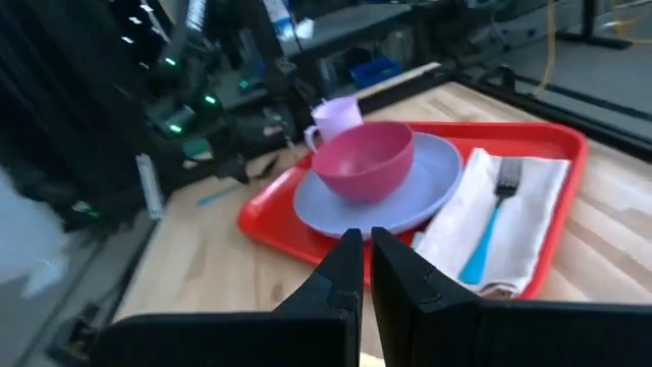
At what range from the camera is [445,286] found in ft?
0.214

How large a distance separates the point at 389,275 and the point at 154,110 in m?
0.549

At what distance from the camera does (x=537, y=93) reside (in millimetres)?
2270

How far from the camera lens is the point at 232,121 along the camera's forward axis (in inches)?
24.38

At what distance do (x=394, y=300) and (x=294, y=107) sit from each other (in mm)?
732

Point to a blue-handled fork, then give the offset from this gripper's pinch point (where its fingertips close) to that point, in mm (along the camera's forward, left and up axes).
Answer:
[491,219], offset (273, -174, -22)

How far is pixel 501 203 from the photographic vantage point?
1.317 ft

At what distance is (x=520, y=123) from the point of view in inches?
19.87

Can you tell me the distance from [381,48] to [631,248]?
137.59 inches

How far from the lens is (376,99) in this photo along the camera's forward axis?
2.668ft

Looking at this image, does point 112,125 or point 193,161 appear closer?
point 112,125

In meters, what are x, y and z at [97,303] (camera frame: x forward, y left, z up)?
(0.476, 0.344, -0.173)

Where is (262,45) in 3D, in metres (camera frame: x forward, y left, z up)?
(0.674, 0.145, 0.285)

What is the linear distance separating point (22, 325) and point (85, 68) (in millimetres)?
2328

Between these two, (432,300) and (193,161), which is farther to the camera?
(193,161)

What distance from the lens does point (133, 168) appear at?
2.552ft

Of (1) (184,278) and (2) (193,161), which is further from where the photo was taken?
(2) (193,161)

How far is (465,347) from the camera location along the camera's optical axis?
0.041 m
